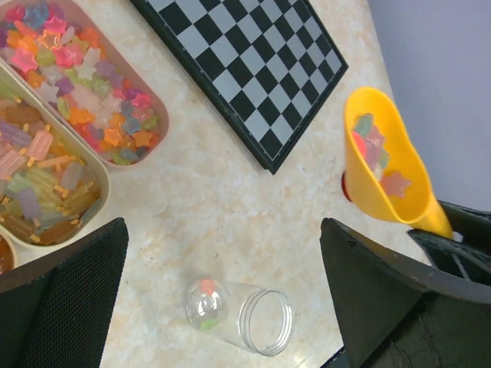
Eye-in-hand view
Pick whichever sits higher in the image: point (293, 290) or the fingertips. The fingertips.
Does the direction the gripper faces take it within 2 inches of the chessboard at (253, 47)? No.
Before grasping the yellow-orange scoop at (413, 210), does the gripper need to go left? No.
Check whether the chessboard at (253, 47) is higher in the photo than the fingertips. Yes.
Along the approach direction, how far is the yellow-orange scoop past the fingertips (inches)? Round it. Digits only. 2
